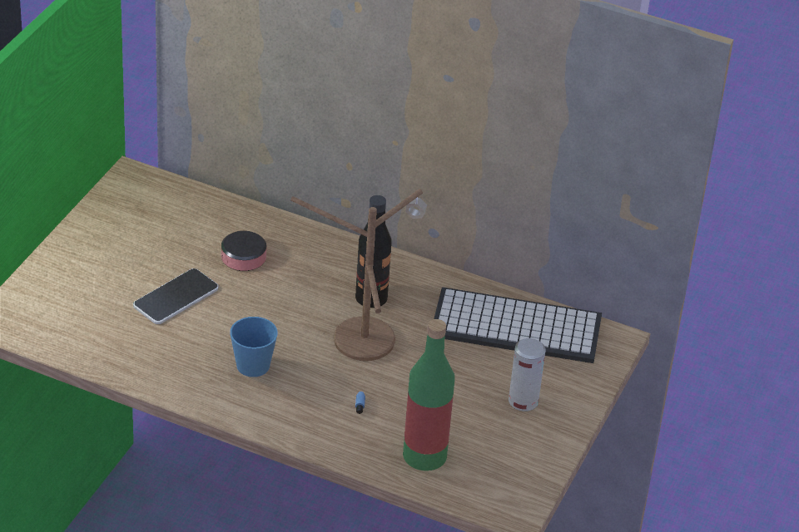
- Looking at this photo, what's the depth of the bottle near 429,404?
(A) 1.06 m (B) 1.97 m (C) 6.85 m (D) 3.68 m
- (D) 3.68 m
- What's the distance from my viewpoint to the cup near 253,345?
(A) 3.96 m (B) 6.67 m
- (A) 3.96 m
- Distance of the surface at 468,247 from the lens?
(A) 8.59 m (B) 16.83 m (C) 2.24 m (D) 4.39 m
- (D) 4.39 m
